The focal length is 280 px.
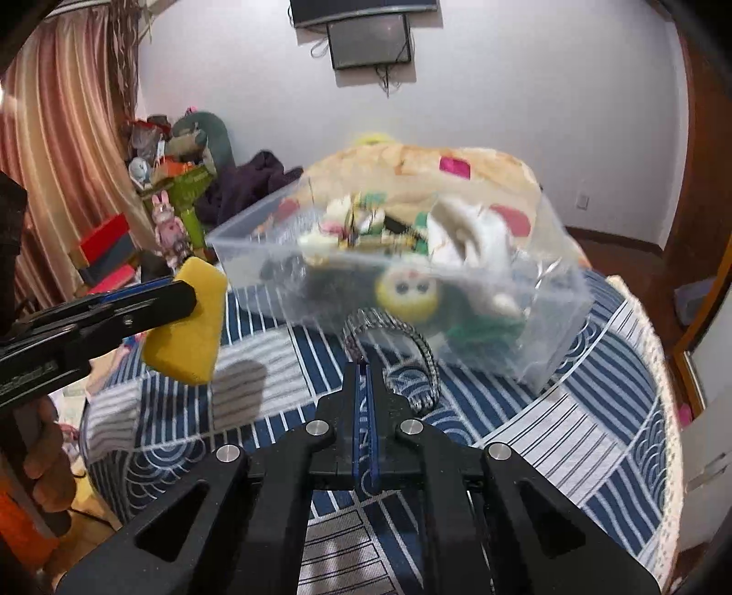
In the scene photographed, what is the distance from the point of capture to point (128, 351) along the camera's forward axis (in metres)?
0.218

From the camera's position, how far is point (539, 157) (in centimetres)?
116.5

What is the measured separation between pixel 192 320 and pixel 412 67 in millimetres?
1538

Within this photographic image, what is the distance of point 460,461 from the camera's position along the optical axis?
6.5 centimetres

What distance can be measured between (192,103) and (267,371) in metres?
2.052

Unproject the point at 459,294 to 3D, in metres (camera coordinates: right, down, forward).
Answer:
(0.050, -0.005, 0.134)

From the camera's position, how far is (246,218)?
0.228 m

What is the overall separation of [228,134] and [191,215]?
0.938 meters

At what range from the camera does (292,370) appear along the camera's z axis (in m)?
0.188

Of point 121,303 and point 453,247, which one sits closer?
point 121,303

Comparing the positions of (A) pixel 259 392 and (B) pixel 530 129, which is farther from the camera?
(B) pixel 530 129

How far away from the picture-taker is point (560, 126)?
3.275 feet

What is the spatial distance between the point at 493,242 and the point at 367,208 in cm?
11.1

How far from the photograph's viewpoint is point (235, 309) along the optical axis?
0.795ft

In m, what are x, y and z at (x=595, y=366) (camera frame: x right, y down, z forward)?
(0.171, 0.045, 0.146)

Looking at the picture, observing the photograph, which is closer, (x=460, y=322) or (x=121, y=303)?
(x=121, y=303)

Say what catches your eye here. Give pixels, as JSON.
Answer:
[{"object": "braided cord", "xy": [426, 353]}]

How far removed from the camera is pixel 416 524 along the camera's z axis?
104mm
